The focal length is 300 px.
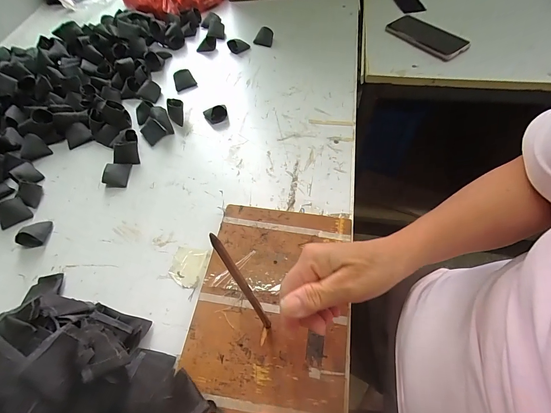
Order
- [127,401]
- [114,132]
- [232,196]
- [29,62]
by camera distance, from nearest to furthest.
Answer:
1. [127,401]
2. [232,196]
3. [114,132]
4. [29,62]

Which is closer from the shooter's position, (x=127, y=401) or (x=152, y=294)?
(x=127, y=401)

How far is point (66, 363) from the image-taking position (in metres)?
0.28

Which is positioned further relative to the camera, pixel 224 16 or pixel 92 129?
pixel 224 16

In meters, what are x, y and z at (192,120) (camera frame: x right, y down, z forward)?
(-0.155, -0.162, 0.560)

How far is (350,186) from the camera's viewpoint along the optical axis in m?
0.45

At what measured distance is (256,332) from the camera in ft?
1.11

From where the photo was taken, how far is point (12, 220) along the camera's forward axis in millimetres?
446

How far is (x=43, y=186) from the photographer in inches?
19.20

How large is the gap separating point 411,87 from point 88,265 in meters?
0.65

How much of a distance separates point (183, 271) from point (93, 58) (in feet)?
1.70

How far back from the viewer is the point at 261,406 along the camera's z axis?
0.989ft

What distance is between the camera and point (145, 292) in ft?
1.26

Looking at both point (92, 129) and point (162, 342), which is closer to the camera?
point (162, 342)

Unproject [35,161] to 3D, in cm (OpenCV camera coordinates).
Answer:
(-41.2, -7.7, 51.2)

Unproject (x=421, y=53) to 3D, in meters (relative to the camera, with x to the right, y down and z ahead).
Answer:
(0.311, -0.326, 0.633)

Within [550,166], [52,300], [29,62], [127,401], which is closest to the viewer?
[550,166]

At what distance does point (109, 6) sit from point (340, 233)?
0.91 meters

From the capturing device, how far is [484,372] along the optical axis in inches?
9.77

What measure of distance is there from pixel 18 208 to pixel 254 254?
37.0 cm

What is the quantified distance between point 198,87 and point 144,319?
0.45 metres

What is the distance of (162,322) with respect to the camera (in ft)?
1.19

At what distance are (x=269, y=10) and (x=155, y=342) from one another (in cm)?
83.1
